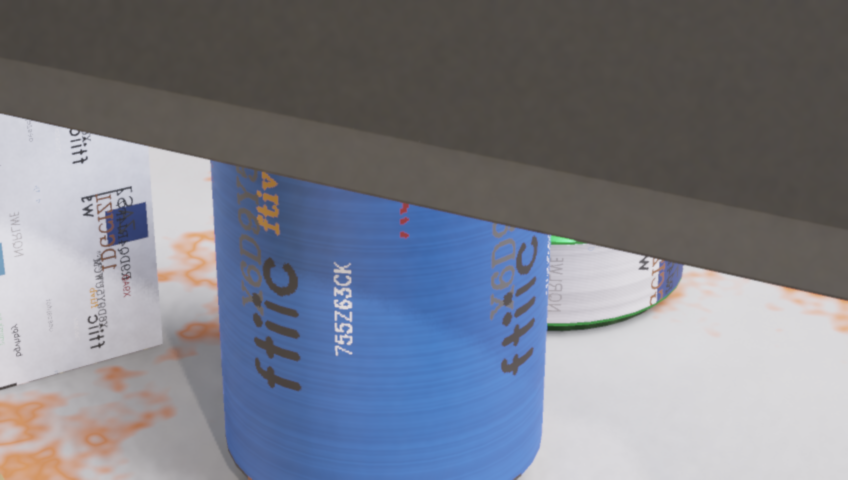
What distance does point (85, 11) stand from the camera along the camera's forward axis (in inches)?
11.03

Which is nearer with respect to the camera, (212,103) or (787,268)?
(787,268)

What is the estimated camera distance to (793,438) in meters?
0.431

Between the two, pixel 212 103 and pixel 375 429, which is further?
pixel 375 429

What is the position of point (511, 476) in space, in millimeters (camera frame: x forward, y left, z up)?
(400, -21, -57)

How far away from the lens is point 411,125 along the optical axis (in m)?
0.258

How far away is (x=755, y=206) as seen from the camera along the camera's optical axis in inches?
9.30

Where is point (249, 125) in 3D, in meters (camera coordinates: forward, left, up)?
(0.274, 0.029, 0.019)

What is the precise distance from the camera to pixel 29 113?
29.6 centimetres

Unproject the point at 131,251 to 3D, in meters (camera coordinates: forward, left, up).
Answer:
(0.455, 0.081, -0.003)

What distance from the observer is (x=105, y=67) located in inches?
11.14

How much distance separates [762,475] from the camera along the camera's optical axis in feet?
1.362

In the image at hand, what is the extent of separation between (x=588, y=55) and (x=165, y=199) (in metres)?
0.344

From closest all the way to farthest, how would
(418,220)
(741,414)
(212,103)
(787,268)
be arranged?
(787,268) → (212,103) → (418,220) → (741,414)

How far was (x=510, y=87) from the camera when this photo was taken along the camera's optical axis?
0.811 feet

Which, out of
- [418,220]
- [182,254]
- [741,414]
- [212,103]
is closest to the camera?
[212,103]

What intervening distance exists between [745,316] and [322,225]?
18.1 cm

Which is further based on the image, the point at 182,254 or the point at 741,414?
the point at 182,254

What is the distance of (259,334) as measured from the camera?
14.88 inches

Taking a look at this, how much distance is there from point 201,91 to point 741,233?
94mm

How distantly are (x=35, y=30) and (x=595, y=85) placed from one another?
105 millimetres

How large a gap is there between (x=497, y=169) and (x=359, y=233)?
104mm

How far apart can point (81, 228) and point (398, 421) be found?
119 millimetres
